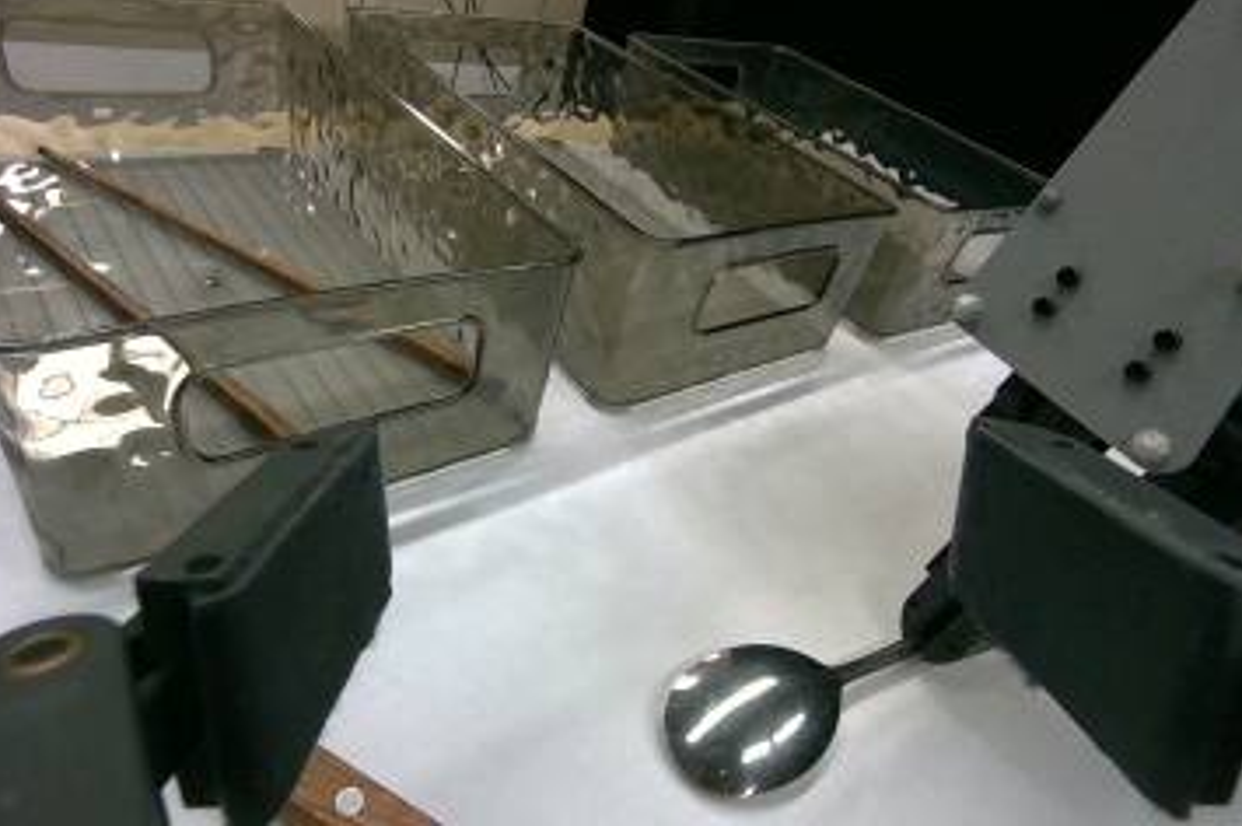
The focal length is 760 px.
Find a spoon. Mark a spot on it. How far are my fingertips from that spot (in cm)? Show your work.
Where the fingertips would meet: at (676, 456), depth ≈ 11.4 cm
Spoon: at (753, 698), depth ≈ 20.7 cm
Forward = object depth - fingertip depth = 20.7 - 11.4 = 9.3 cm
Right of the fingertips ≈ 2.9 cm
Down from the fingertips ≈ 7.2 cm
Total distance = sqrt(forward^2 + right^2 + down^2) = sqrt(9.3^2 + 2.9^2 + 7.2^2) = 12.1 cm
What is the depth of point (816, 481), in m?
0.30
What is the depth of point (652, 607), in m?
0.23
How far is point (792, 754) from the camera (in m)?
0.20
